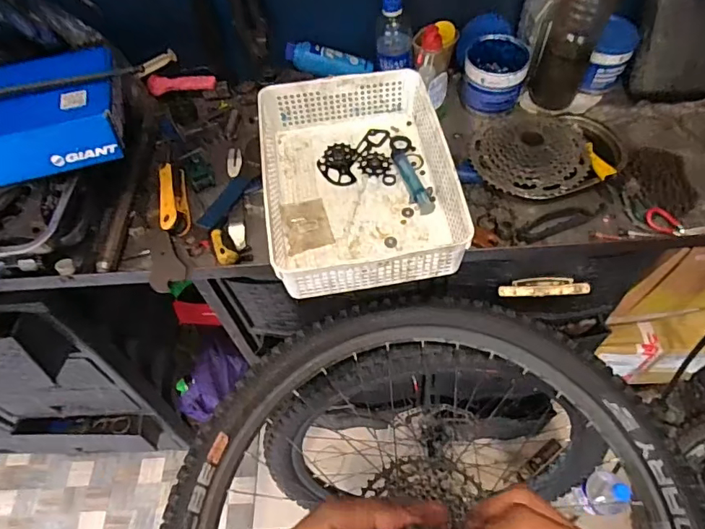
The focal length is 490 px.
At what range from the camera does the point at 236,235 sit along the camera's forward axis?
0.725m

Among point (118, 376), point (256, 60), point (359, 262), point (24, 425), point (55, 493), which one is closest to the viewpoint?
point (359, 262)

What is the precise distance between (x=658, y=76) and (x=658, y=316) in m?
0.522

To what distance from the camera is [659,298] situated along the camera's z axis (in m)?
0.886

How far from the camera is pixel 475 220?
713 mm

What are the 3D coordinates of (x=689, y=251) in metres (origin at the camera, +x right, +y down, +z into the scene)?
(0.550, -0.021, 0.781)

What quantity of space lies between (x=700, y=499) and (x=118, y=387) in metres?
1.063

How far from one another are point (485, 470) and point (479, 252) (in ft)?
2.707

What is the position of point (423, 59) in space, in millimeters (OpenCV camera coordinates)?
(109, -311, 744)

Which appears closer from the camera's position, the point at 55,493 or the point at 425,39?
the point at 425,39

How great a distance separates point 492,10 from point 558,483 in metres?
0.973

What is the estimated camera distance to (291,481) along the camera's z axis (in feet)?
3.343

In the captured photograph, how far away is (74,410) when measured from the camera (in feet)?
3.928

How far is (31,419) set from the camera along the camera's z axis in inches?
47.13

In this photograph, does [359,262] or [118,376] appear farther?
[118,376]

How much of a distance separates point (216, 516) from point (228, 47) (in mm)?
736

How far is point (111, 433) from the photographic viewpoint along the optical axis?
1.290m

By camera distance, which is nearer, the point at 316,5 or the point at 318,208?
the point at 318,208

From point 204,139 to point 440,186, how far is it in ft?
1.322

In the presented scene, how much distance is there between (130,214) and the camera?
0.747 m

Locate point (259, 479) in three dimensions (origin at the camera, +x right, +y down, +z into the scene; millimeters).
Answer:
(-250, 582, 1349)

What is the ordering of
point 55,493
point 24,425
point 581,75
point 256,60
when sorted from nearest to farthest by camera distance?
point 581,75 < point 256,60 < point 24,425 < point 55,493

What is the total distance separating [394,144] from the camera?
0.763 m
